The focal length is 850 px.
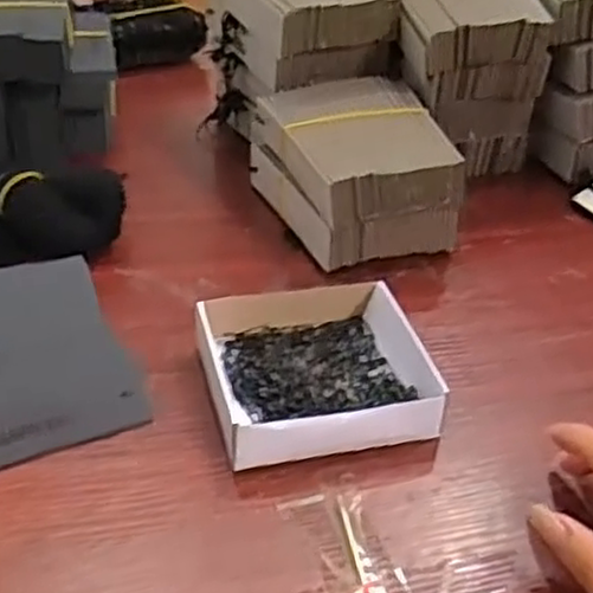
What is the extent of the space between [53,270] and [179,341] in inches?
3.49

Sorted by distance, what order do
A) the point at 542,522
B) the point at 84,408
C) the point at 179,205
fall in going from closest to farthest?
the point at 542,522 → the point at 84,408 → the point at 179,205

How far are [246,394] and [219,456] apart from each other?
4.0 cm

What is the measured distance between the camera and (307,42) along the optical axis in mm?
572

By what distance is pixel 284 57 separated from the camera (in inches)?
22.70

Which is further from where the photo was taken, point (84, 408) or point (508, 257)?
point (508, 257)

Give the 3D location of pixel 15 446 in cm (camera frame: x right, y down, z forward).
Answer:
(-12.7, 6.8, 39.7)

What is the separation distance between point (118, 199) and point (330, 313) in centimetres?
16.2

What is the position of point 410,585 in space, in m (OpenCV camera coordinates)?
(0.046, 0.115, 0.348)

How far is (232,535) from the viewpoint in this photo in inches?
14.36

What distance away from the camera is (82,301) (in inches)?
19.05

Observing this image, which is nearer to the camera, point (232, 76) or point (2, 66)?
point (2, 66)

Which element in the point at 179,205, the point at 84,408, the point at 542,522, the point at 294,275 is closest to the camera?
the point at 542,522

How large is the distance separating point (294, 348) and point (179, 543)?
0.136m

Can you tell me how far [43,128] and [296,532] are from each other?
0.382 m

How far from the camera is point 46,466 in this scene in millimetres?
395

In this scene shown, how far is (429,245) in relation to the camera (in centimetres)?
54.7

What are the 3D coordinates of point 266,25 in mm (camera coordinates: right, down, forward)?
(-21, -187, 581)

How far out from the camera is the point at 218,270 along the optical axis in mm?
533

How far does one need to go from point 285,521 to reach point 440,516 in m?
0.068

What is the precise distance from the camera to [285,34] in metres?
0.565

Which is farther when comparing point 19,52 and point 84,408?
point 19,52

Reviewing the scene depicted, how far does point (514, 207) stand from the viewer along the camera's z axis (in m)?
0.623
